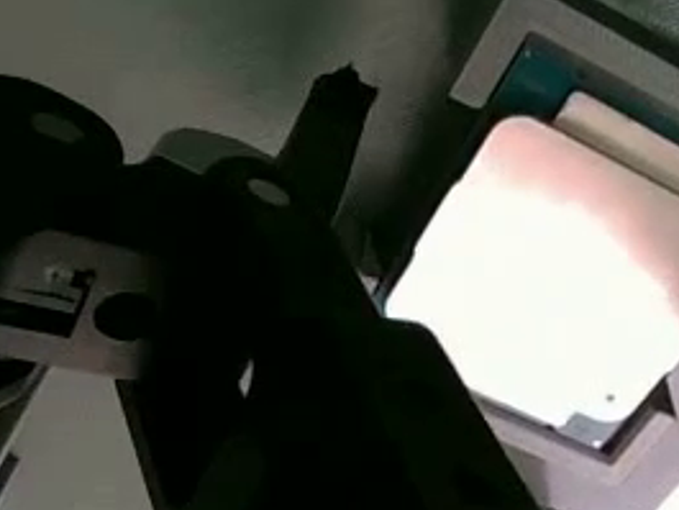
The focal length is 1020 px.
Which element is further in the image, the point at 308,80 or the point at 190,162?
the point at 308,80

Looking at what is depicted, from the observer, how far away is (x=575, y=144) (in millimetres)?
132

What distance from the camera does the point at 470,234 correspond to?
139mm

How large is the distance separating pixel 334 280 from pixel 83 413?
9.2 cm

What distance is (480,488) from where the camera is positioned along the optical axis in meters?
0.080

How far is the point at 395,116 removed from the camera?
147 millimetres

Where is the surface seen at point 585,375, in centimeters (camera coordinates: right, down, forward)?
(3.7, 1.8, 15.0)

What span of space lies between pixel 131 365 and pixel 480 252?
0.167 feet

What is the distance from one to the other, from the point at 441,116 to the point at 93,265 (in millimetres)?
62

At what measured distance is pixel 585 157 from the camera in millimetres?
132

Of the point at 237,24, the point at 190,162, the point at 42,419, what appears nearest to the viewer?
the point at 190,162

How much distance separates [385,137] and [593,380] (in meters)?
0.048

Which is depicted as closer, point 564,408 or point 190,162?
point 190,162

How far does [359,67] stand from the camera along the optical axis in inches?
5.65

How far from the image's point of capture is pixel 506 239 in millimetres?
139

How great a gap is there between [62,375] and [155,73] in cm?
5.8

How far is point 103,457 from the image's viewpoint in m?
0.186

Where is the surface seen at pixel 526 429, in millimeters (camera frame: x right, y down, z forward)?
(30, 28, 157)

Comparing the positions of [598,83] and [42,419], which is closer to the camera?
[598,83]

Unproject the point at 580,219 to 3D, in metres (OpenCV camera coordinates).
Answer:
(0.033, -0.005, 0.136)

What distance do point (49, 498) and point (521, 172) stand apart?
0.368ft

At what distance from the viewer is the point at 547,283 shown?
142mm

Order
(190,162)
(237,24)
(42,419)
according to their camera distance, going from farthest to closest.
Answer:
(42,419) > (237,24) > (190,162)
